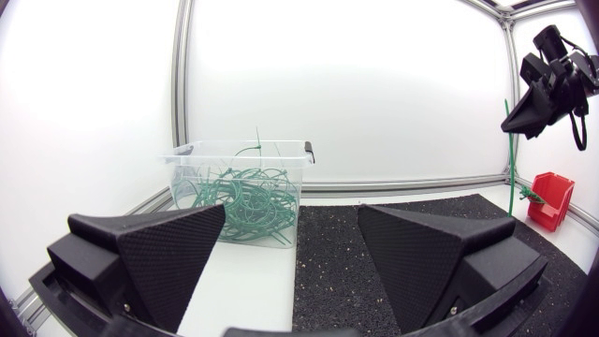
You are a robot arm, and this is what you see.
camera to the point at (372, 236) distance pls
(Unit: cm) ~7.4 centimeters.
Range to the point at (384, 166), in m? ~0.620 meters.
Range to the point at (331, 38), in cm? ~55.0 centimeters.
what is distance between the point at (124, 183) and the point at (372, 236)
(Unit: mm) ~513 millimeters.
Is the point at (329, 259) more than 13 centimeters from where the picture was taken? Yes.
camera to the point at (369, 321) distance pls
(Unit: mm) ~181 millimeters.
